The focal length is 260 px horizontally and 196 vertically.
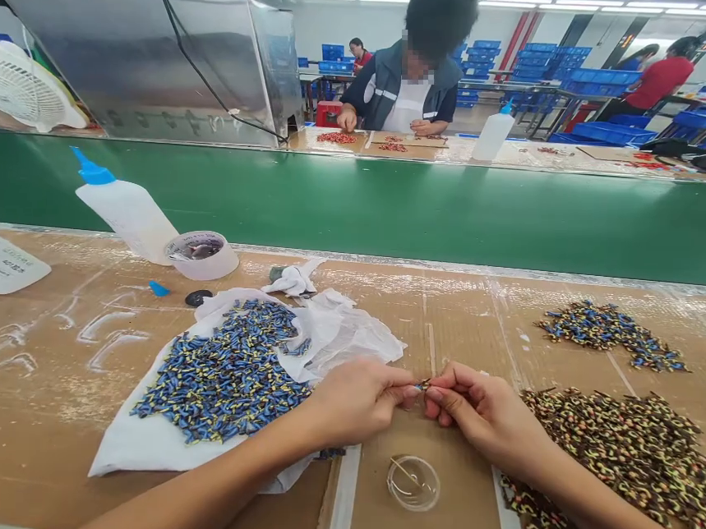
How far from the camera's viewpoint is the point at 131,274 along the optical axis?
444 mm

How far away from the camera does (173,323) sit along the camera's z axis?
0.357 metres

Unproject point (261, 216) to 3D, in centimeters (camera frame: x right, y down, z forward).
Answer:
(-32.7, -22.5, 95.5)

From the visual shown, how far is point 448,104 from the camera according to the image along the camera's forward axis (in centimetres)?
123.5

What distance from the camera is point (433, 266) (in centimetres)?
44.8

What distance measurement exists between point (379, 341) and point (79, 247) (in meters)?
0.620

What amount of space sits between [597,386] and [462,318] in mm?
170

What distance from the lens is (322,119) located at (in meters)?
4.038

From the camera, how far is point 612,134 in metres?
2.885

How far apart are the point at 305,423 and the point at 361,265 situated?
30.1cm

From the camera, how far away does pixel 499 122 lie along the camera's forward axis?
809 mm

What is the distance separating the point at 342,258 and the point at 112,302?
1.184 ft

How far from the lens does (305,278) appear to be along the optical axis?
1.266 ft

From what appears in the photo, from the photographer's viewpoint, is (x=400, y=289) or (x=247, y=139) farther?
(x=247, y=139)

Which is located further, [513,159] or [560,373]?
[513,159]

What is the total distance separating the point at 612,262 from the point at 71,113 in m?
2.104

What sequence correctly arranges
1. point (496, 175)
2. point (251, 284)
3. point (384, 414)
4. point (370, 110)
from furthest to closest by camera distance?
1. point (370, 110)
2. point (496, 175)
3. point (251, 284)
4. point (384, 414)

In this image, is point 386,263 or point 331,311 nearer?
point 331,311

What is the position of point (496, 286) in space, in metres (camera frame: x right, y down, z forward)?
(0.228, 0.046, 0.408)

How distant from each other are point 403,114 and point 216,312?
142.9 cm

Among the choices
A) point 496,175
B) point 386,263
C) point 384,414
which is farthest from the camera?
point 496,175

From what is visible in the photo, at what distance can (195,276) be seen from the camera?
1.356ft

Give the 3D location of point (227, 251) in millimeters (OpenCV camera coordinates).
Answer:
(-203, -28, 427)
